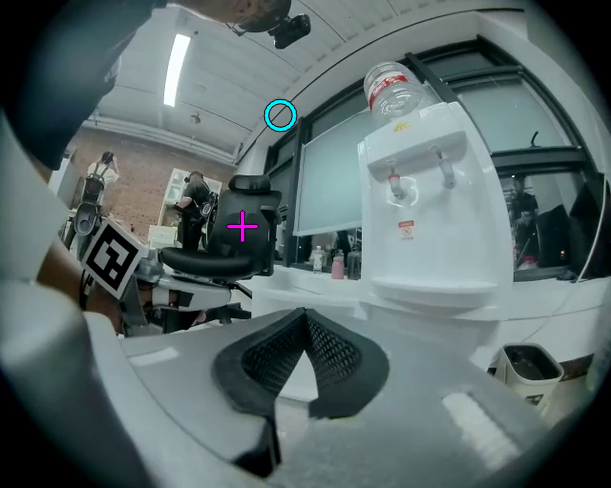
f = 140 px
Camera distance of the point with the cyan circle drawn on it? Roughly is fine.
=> 1.7 m
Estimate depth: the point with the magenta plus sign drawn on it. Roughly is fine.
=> 1.0 m
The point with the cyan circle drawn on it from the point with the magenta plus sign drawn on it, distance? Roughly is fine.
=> 1.9 m
